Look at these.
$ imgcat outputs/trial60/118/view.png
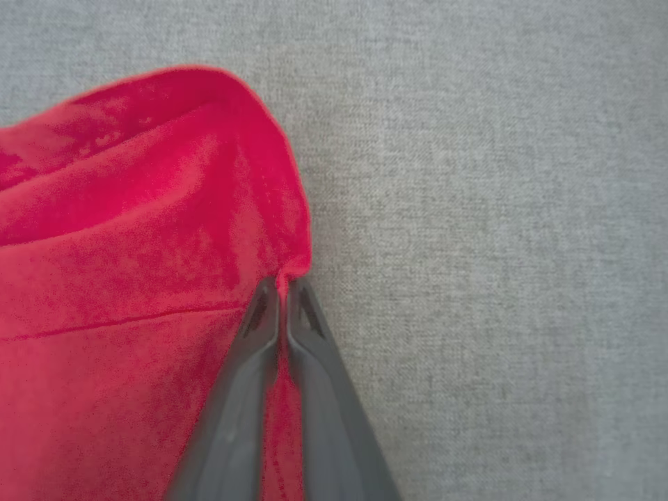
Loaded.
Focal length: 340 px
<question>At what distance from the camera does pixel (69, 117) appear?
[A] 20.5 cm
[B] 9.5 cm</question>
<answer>B</answer>
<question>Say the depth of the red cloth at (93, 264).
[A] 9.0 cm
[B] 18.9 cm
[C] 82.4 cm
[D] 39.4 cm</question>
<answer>A</answer>
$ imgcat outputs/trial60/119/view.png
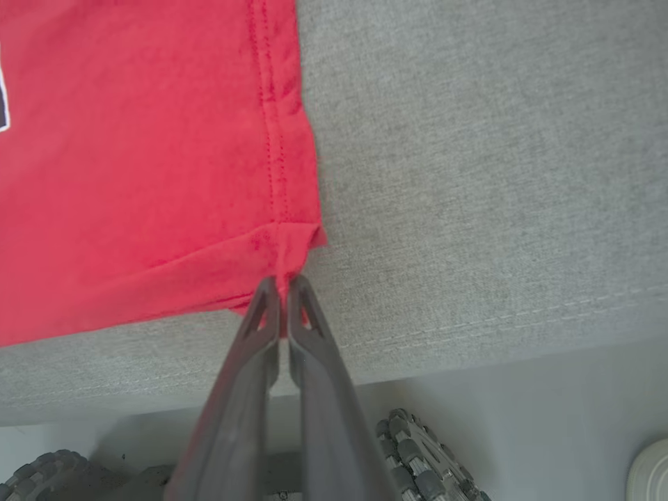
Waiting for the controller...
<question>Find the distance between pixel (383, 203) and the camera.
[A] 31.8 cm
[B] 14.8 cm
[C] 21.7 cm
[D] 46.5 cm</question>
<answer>B</answer>
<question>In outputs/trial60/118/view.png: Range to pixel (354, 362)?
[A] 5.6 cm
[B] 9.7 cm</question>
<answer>B</answer>
